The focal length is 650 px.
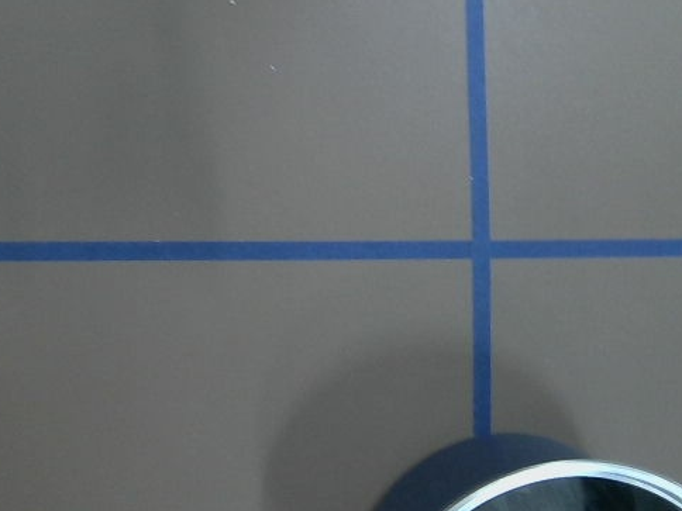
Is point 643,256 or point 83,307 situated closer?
point 83,307

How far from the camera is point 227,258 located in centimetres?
34.5

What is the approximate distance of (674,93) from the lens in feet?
1.216

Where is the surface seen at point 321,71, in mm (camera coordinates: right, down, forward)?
(-10, -98, 353)

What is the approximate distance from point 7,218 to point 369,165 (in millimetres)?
190

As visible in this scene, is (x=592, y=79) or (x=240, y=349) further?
(x=592, y=79)

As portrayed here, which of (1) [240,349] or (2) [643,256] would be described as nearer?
(1) [240,349]

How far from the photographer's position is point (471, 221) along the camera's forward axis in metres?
0.357

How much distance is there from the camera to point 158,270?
342 mm

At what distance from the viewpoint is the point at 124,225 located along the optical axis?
341mm

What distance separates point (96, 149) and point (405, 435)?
0.222 m

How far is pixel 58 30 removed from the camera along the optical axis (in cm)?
34.2

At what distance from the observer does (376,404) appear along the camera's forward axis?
34.9 centimetres

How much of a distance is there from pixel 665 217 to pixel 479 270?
11.1cm

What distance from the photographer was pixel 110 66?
0.343 metres

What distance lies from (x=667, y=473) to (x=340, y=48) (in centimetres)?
29.7

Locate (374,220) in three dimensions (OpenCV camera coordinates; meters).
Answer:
(0.018, -0.019, 0.353)

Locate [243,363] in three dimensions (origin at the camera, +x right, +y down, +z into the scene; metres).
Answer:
(-0.052, 0.057, 0.344)

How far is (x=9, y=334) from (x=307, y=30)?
22.2 cm

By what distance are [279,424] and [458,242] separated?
13.7 cm

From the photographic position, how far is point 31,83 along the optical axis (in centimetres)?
33.9
